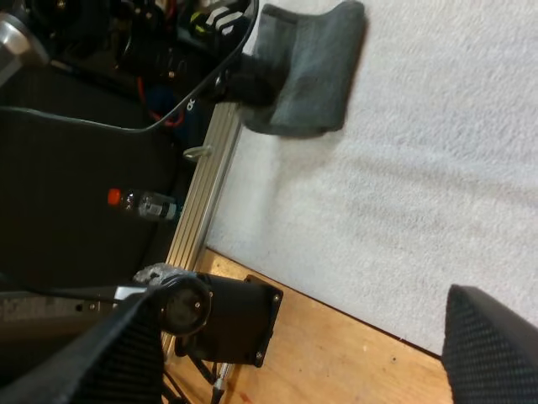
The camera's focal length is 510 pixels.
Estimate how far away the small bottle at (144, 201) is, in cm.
137.3
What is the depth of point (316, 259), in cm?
55.7
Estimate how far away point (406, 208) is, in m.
0.474
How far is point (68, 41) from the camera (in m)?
0.489
